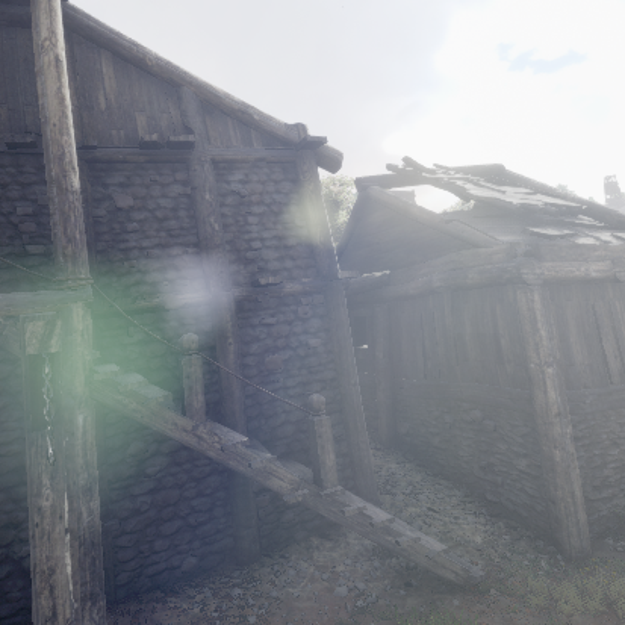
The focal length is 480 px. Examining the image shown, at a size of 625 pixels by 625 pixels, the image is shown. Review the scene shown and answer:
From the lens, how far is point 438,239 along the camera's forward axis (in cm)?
1197

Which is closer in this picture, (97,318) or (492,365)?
(97,318)

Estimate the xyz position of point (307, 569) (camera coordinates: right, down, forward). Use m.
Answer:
(-0.14, 4.31, 8.98)

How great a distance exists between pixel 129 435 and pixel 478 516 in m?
6.91

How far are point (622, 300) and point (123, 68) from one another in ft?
37.2

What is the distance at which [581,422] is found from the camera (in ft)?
32.8

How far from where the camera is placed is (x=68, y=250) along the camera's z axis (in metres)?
6.07

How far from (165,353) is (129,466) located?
76.6 inches

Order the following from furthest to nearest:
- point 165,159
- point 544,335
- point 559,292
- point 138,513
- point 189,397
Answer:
point 559,292 → point 544,335 → point 165,159 → point 138,513 → point 189,397

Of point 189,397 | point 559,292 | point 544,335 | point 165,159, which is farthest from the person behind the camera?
point 559,292

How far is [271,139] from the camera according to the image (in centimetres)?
1009

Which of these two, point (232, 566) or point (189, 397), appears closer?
point (189, 397)

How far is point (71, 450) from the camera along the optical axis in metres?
5.98

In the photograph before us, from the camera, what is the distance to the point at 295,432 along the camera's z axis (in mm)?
9884

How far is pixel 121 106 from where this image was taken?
865 centimetres

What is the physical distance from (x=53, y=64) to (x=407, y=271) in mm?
9571

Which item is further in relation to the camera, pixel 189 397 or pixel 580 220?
pixel 580 220

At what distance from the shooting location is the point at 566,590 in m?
8.20

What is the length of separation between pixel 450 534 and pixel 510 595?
5.35 feet

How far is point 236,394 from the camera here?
9.10m

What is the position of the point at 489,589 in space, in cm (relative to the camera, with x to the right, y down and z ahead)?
(267, 419, 847)

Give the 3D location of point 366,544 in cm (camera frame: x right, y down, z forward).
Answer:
(92, 414, 965)

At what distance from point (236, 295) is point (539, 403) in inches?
230
